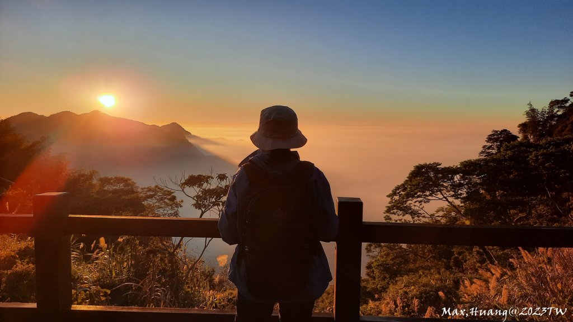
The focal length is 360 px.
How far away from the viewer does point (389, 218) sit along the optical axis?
74.6 feet

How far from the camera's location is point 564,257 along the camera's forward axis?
16.4ft

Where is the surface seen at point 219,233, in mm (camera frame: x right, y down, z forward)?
(-509, 555, 2736)

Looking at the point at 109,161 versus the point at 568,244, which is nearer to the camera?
the point at 568,244

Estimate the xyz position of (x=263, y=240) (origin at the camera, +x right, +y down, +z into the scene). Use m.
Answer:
(-0.13, 0.43, 1.97)

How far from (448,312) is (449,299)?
9.48 ft

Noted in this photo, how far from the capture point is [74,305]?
3.08 m

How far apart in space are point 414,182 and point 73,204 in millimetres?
22086

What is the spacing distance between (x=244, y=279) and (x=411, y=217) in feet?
72.3

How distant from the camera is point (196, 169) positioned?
41.4 ft

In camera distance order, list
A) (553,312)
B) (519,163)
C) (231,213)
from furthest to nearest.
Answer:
(519,163)
(553,312)
(231,213)

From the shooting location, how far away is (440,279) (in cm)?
1212

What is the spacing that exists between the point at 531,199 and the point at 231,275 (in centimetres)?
2242

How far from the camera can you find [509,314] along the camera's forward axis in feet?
14.2

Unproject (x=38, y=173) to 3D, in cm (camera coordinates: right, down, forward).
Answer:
(-1820, 88, 2639)

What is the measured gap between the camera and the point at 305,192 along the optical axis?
202 cm

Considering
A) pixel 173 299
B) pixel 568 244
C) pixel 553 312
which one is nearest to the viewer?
pixel 568 244

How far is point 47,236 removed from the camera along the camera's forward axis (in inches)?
116

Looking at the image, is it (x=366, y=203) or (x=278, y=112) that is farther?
(x=366, y=203)

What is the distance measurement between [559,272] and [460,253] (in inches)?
636

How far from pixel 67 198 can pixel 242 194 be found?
200 centimetres

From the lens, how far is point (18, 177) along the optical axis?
2669 cm

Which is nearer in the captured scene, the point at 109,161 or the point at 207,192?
the point at 207,192
